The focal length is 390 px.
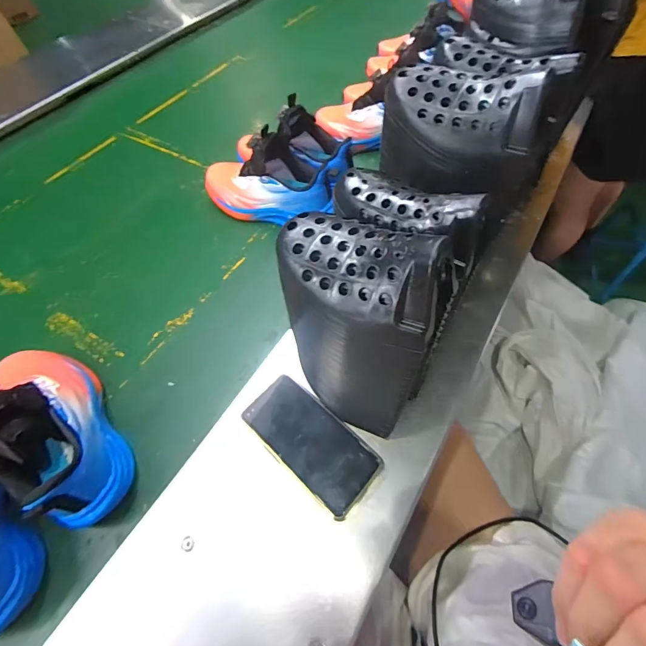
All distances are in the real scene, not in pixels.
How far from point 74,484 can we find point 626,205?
1.435 metres

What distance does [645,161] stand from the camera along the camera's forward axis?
776 mm

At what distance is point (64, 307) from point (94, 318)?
2.10 inches

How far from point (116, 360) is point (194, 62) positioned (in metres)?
1.024

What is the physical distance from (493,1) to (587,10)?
4.10 inches

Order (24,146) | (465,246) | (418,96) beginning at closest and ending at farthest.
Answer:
1. (465,246)
2. (418,96)
3. (24,146)

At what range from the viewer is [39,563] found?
1.447ft

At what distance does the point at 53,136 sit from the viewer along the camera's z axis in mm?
949

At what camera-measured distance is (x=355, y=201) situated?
32.9 centimetres

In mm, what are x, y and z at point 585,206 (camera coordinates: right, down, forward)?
(765, -342, 1013)

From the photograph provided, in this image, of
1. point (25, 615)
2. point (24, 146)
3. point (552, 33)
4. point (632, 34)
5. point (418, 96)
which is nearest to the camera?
point (418, 96)

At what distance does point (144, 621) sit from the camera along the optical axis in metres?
0.410

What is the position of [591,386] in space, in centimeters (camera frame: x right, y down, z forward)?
(59.1, 13.3, 80.0)

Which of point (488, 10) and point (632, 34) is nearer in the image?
point (488, 10)

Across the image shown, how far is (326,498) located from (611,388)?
77.2 cm

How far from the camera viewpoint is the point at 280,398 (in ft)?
1.524

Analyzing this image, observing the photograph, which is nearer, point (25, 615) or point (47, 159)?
point (25, 615)

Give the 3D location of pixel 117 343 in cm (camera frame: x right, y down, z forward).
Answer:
(-27.9, 2.2, 57.6)

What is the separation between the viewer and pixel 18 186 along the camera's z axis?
93.5 cm

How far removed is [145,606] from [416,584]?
0.320 m

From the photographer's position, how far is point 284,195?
0.596m

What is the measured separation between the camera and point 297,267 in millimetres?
299

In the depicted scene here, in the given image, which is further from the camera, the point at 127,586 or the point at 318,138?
the point at 318,138
